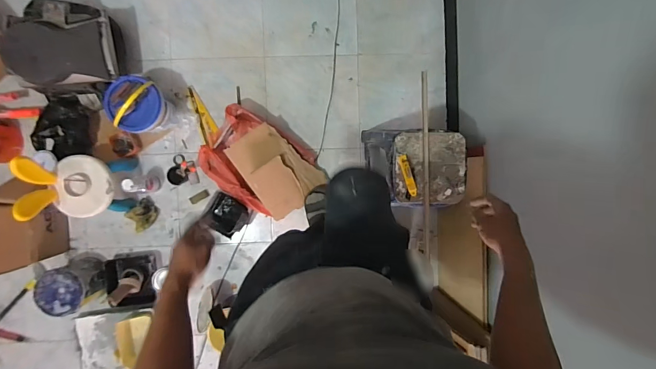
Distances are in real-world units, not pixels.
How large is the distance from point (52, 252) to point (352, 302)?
170.6 centimetres

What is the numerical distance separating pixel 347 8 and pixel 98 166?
1.213 metres

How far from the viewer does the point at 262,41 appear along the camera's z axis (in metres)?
1.627

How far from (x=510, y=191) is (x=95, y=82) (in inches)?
63.26

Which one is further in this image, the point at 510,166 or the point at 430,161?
the point at 430,161

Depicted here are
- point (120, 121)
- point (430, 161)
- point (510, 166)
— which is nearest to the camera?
point (510, 166)

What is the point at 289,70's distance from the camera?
1.642 meters

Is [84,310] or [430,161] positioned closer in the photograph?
[430,161]

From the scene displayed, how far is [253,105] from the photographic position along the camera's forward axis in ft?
5.375

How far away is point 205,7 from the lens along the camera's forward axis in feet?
5.349

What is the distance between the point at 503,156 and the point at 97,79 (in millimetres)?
1560

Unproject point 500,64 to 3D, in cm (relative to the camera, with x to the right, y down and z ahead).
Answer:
(51.5, -35.8, 108.5)

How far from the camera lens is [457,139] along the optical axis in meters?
1.139

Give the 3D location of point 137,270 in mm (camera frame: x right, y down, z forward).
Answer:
(-852, 388, 1662)

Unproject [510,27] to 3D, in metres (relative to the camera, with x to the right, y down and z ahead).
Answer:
(0.512, -0.440, 1.021)

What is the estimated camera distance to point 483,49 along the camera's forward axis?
1.206 m

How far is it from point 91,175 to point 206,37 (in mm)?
748

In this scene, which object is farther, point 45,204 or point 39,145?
point 39,145

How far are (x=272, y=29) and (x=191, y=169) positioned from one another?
0.711 metres

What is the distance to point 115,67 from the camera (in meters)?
1.466

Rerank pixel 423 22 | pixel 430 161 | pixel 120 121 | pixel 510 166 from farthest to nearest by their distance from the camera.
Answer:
pixel 423 22 > pixel 120 121 > pixel 430 161 > pixel 510 166

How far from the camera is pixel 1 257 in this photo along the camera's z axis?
1.383 meters

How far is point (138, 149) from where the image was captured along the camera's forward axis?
1631mm
